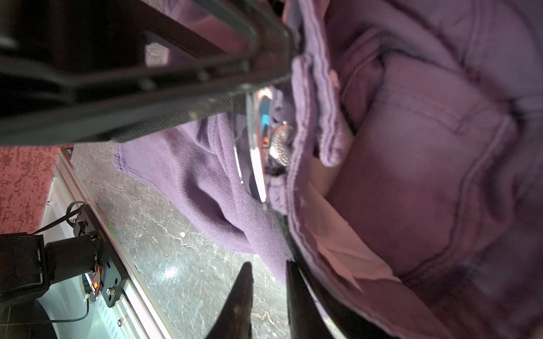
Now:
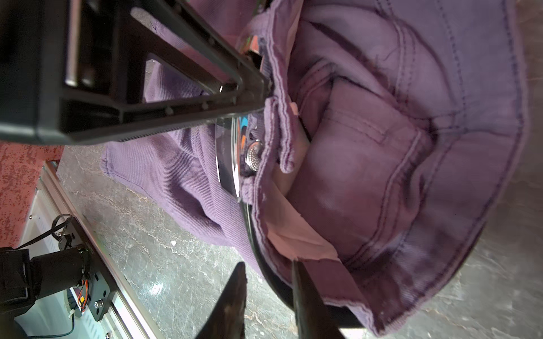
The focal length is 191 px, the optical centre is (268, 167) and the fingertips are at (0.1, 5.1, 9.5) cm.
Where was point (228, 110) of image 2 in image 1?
[238, 80]
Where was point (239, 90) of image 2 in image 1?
[252, 49]
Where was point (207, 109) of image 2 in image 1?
[206, 81]
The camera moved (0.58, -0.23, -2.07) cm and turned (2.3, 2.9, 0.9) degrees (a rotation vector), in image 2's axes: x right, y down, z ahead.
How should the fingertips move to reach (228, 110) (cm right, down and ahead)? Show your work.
In image 1: (238, 80)
Lens distortion: small
Without the rotation = (238, 80) rotated by (-2.3, -2.9, -0.9) degrees = (227, 89)
Parallax in y = 89 − 110 = -21 px
Pixels from centre = 89 − 167 = -78 px
Depth = (focal length × move down − pixels from centre × move ahead) / parallax = (191 × (-0.23) − (-78) × (-2.07)) / (-21) = (-43.93 − 161.46) / (-21) = -205.39 / (-21) = 9.8 cm
Right of the camera ≈ -2.0 cm
Down from the camera ≈ -2.7 cm
From the fingertips = (right, down, depth) − fingertips = (-2.0, -2.7, 9.8) − (0.1, 5.1, 9.5) = (-2.1, -7.8, 0.3) cm
Would closing now pinch that exact spot? no
